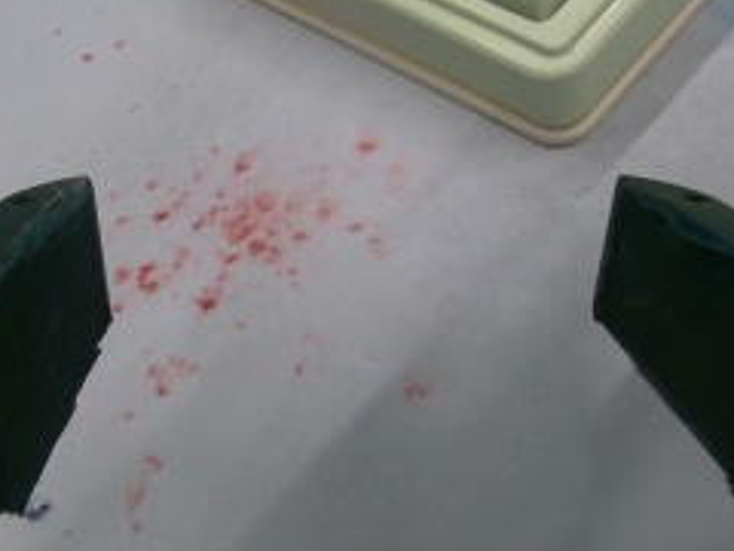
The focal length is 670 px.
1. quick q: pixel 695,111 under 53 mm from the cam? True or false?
False.
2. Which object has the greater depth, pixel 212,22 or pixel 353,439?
Pixel 212,22.
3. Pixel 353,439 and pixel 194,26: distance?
134 mm.
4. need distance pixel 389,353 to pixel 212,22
118 mm.
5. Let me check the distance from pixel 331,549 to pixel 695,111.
105 mm.
